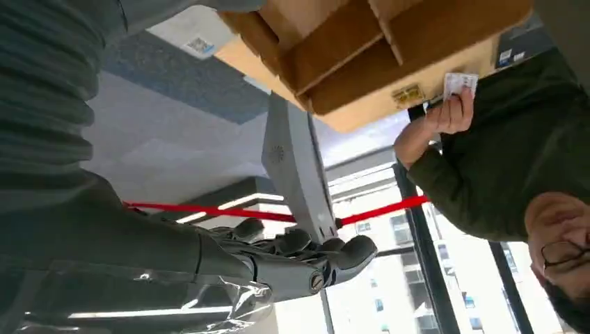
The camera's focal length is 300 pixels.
est. distance the card seen at (459, 83) to the point at (543, 136) ... 11.8 inches.
est. distance the point at (528, 110) to the point at (471, 153) ... 6.2 inches.
est. distance the point at (451, 83) to the point at (552, 164) ... 13.8 inches.
est. distance the point at (513, 111) to the point at (522, 213) ... 10.1 inches.
the card seen at (459, 83) observed depth ... 23.2 inches.
the point at (471, 153) distance from lens ... 31.4 inches.
